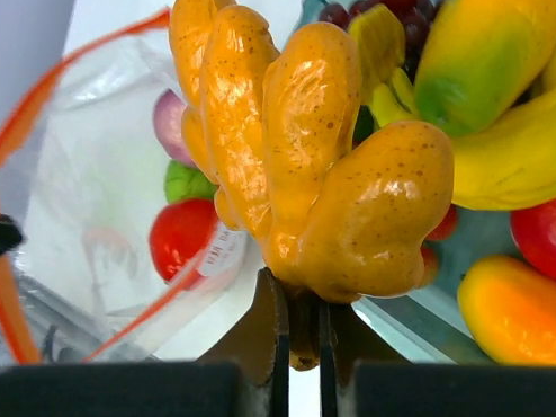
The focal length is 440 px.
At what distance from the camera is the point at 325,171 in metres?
0.104

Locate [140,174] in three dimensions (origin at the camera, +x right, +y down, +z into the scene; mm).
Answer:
(-160, -40, 530)

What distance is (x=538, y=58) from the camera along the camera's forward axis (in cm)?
22.1

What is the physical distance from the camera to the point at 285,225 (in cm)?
11.3

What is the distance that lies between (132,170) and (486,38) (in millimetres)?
427

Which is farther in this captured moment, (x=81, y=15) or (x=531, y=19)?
(x=81, y=15)

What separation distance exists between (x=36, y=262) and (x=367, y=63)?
0.570 meters

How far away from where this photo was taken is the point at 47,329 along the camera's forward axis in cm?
60.4

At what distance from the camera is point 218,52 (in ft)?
0.395

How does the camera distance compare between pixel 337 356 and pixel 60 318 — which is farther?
pixel 60 318

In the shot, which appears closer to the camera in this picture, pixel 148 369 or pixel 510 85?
pixel 148 369

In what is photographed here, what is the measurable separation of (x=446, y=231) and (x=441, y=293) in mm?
50

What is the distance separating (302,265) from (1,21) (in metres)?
0.686

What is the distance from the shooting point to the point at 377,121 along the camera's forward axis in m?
0.274

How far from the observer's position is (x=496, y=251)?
1.002 feet

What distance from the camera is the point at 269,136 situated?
0.109 meters

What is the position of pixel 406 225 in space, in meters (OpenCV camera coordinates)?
(0.029, 0.004, 0.096)

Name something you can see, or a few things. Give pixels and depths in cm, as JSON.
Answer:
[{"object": "orange mango", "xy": [549, 335], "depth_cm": 24.1}]
